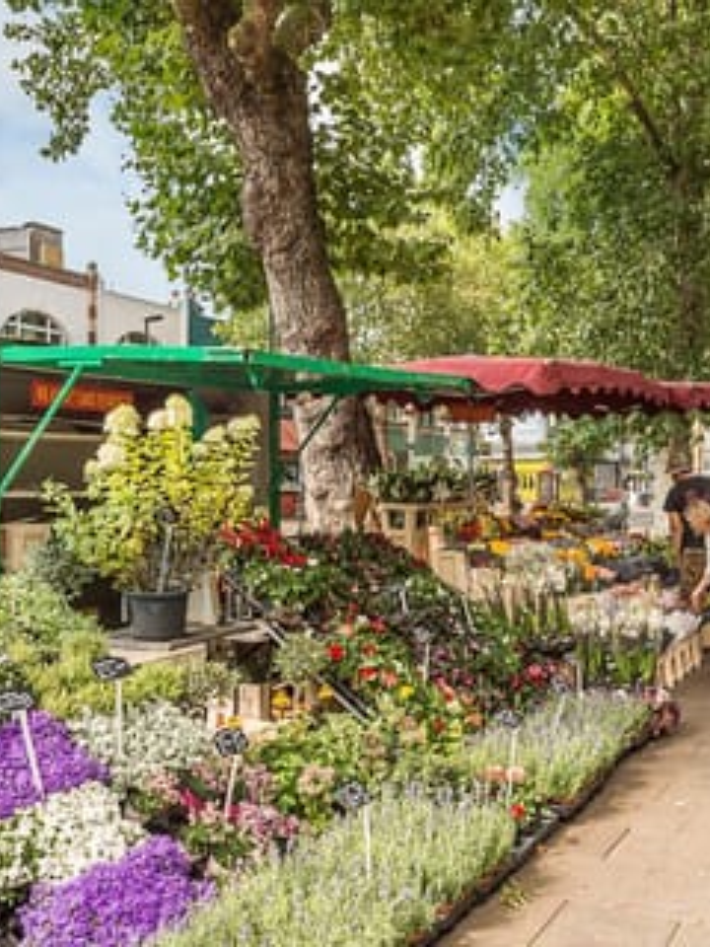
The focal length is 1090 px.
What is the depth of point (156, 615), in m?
5.605
